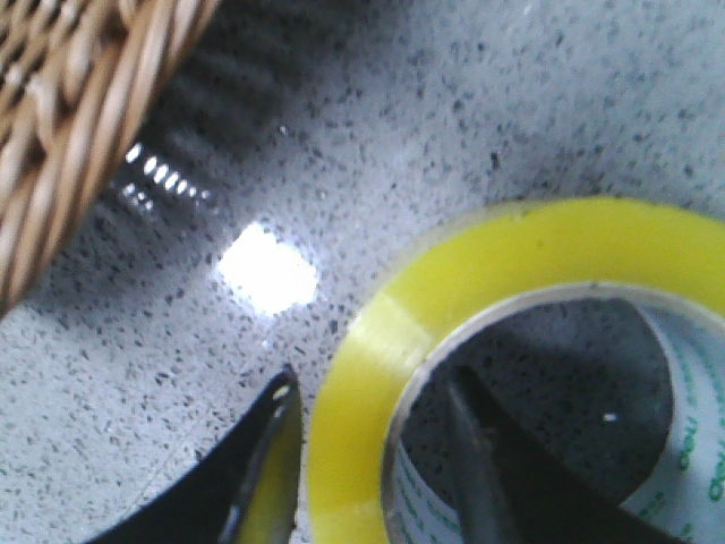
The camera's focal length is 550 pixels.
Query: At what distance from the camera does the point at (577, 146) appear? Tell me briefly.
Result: Close to 0.144 meters.
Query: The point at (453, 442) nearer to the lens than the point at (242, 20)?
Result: yes
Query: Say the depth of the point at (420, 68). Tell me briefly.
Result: Depth: 0.145 meters.
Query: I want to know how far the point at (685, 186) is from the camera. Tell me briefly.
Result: That's 0.143 meters.
